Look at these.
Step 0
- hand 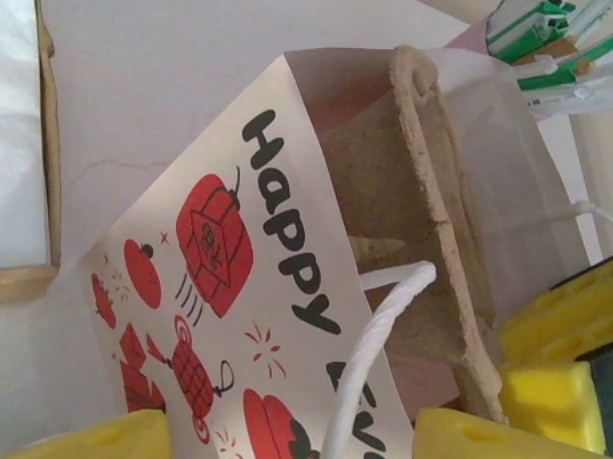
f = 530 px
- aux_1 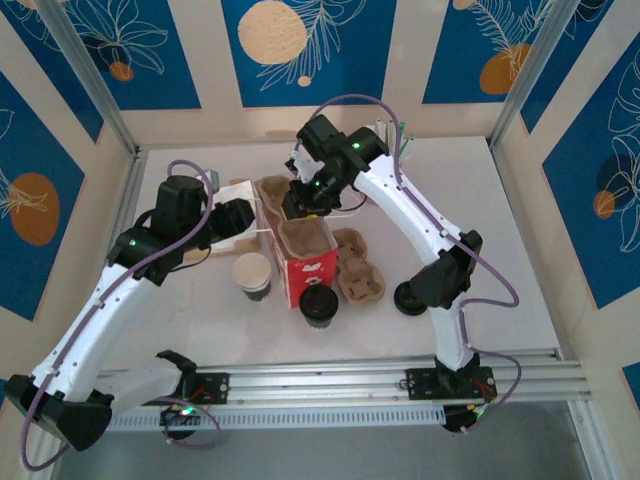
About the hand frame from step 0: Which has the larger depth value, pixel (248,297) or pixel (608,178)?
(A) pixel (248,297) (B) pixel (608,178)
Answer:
B
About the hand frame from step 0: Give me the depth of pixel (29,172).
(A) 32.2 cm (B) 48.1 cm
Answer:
A
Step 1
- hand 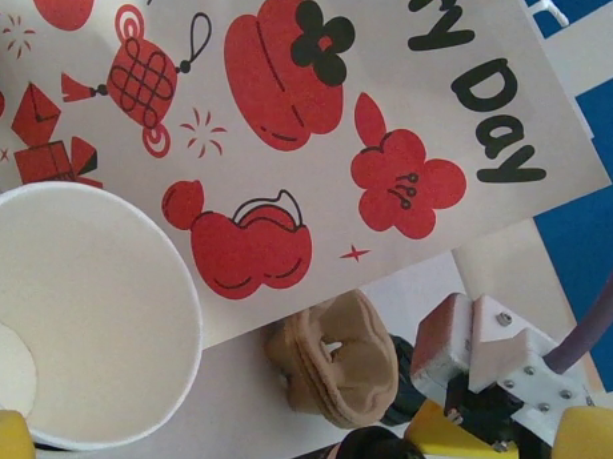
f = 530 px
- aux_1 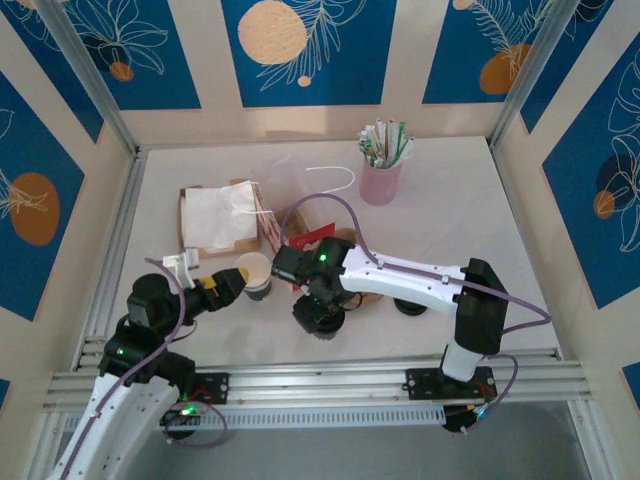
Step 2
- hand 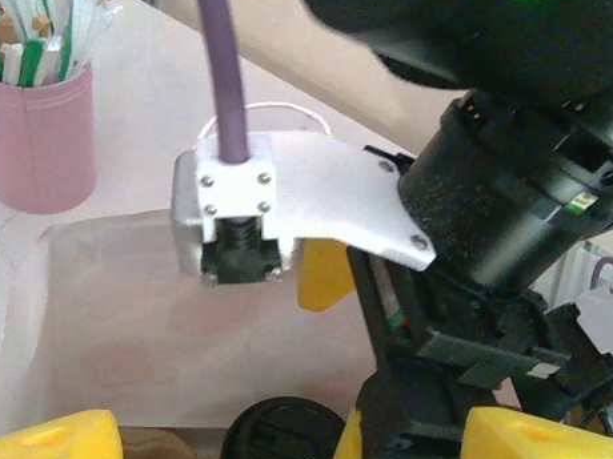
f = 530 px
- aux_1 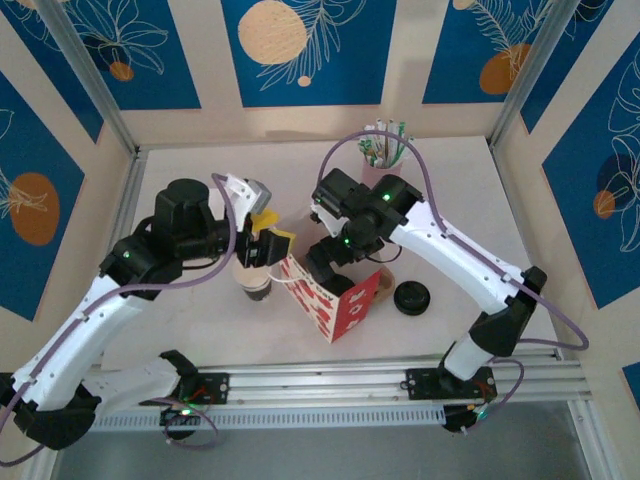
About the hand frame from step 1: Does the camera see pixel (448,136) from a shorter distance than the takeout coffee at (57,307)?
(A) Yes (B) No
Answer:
A
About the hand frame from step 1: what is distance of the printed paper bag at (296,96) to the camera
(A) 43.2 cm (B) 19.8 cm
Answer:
B
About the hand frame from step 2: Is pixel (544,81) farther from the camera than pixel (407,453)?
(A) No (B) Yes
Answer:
A
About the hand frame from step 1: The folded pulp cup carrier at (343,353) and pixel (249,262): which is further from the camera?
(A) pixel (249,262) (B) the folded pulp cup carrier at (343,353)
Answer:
B
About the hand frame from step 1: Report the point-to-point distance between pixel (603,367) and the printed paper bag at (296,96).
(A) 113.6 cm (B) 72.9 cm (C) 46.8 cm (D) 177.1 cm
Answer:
B
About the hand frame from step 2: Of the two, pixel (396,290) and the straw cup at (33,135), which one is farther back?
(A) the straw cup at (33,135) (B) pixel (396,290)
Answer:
A
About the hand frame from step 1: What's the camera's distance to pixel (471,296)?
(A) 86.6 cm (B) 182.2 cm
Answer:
A
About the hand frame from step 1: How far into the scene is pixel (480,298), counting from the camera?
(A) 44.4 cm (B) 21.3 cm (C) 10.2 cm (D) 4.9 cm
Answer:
B
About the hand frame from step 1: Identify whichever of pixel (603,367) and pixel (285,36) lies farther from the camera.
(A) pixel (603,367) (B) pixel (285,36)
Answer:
A
